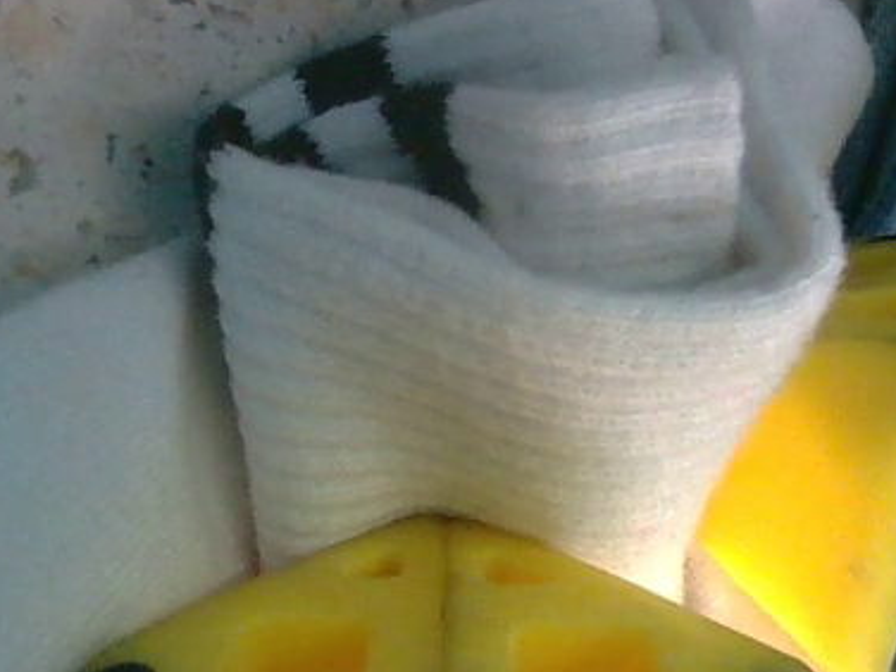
The left-right offset of the white sock located at <549, 308> with respect to the end effector is 8 mm right.
The z-distance from the camera to the white sock located at <549, 308> is 68 mm.
